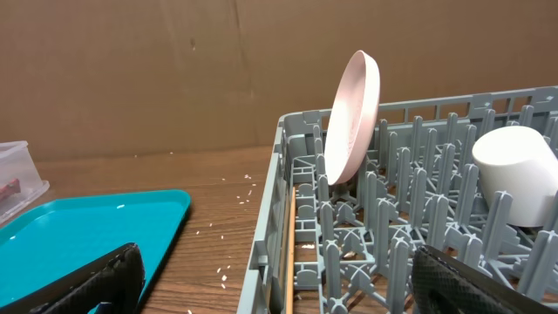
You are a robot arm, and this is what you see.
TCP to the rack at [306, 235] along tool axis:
20.8 cm
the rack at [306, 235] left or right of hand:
right
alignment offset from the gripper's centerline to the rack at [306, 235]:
right: 3.6 cm; down: 16.7 cm
